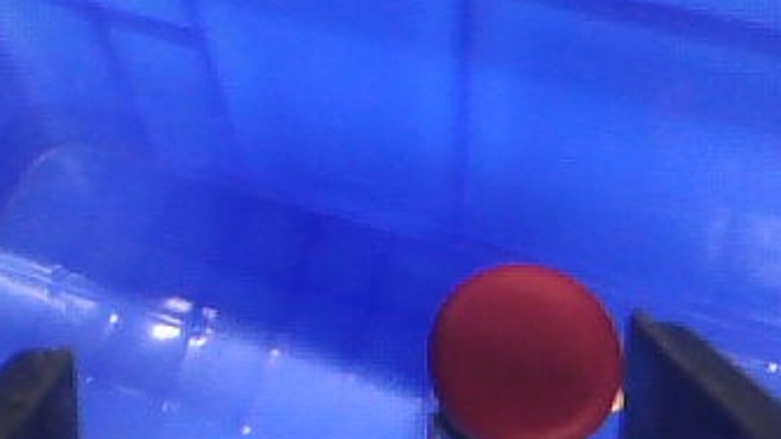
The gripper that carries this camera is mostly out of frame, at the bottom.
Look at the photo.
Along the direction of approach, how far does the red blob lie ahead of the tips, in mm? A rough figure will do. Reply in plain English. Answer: Approximately 95mm.
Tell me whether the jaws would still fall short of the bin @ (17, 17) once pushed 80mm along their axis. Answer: yes
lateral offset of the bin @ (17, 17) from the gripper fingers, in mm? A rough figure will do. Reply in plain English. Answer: About 78mm left, I think.
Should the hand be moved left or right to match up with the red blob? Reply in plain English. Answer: Should be right.
